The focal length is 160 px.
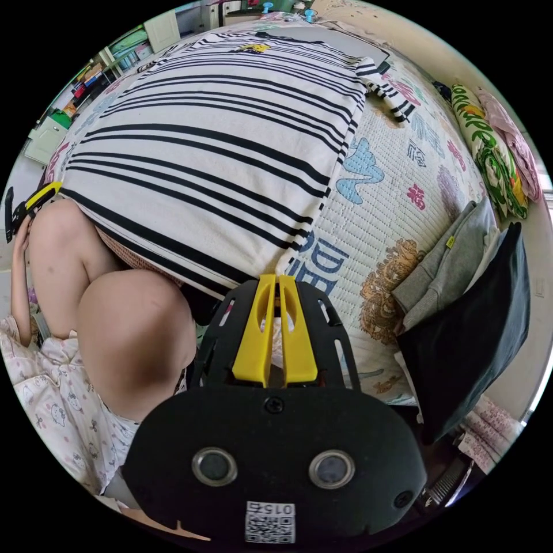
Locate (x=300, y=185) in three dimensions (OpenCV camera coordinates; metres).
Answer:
(0.035, -0.144, 0.216)

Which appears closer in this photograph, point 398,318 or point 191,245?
point 191,245

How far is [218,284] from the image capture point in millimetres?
227

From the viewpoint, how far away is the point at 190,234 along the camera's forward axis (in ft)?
0.684

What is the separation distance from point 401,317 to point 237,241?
0.349 m

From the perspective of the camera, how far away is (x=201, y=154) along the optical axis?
7.39 inches

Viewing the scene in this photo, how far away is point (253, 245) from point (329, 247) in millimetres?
121

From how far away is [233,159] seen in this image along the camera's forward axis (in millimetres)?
196

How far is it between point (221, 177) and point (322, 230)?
175 millimetres

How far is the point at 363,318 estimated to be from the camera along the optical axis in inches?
10.79

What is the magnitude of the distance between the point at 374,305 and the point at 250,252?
242 millimetres

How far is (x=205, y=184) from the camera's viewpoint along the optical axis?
0.198 meters

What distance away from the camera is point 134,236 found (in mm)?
194

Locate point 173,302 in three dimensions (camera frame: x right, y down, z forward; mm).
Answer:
(-154, 29, 212)

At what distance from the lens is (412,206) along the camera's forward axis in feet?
0.855

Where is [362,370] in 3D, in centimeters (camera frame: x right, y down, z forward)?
(18.4, 19.0, 29.6)

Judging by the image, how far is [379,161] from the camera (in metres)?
0.244

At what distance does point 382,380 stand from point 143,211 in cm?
60.9

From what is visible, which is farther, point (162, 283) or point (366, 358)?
point (366, 358)

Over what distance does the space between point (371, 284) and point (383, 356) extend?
0.587ft
